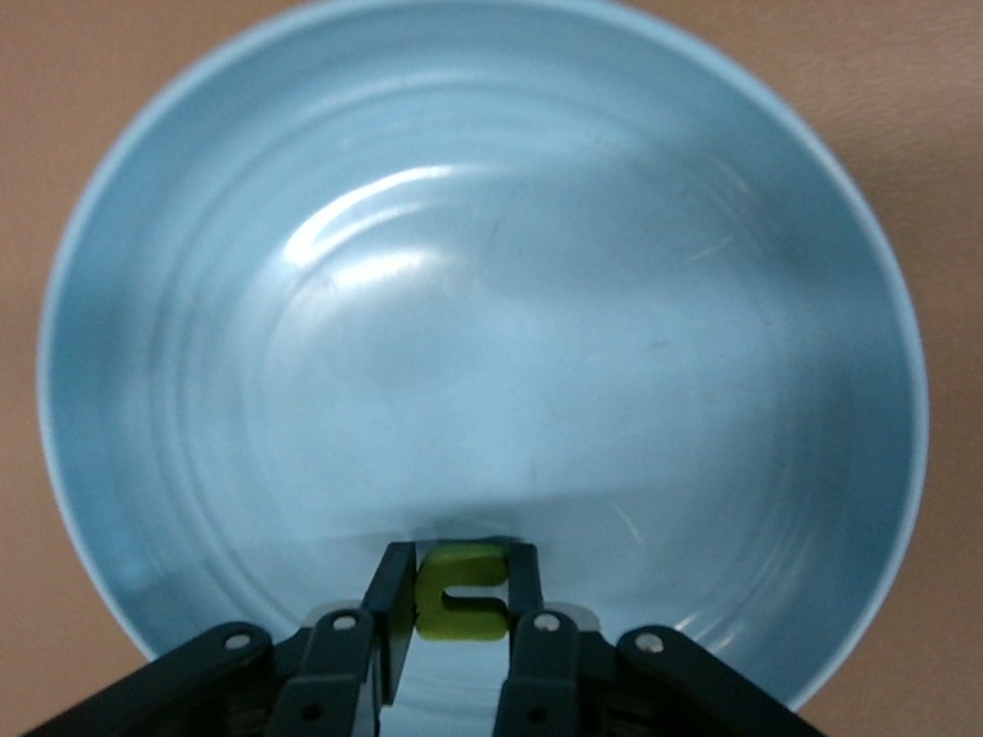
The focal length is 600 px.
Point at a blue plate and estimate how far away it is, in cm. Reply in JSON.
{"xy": [427, 269], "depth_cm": 14.5}
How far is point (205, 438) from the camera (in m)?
0.16
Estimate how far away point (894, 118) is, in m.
0.13
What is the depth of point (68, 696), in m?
0.20
